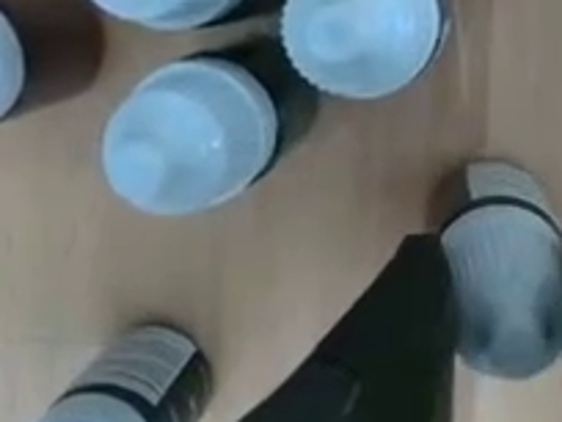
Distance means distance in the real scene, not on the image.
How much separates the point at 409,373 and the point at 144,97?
0.048m

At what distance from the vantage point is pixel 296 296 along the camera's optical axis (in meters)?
0.147

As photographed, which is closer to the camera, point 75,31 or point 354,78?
point 354,78

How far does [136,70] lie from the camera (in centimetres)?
14.3

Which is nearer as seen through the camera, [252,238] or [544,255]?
[544,255]

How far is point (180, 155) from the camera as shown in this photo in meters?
0.102

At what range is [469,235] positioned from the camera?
104 mm

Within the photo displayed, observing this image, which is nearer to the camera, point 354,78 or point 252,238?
point 354,78

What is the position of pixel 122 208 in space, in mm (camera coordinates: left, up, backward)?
(25, 1, -150)

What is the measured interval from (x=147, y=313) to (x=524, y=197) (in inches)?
2.62

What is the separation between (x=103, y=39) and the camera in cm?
14.3

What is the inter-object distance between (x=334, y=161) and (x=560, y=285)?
4.9 cm

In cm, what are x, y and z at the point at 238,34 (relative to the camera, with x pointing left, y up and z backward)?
(0.6, 2.7, -13.6)

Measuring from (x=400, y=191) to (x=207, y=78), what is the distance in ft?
0.145

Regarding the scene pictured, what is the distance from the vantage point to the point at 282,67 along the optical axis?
0.432 ft

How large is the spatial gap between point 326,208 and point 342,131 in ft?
0.042

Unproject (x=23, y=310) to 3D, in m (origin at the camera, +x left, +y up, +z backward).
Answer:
(0.041, -0.016, -0.159)

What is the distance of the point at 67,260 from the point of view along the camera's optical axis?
0.155 meters

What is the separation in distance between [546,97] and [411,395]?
0.242 ft

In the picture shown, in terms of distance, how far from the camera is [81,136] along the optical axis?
148 millimetres

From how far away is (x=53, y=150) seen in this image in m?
0.150
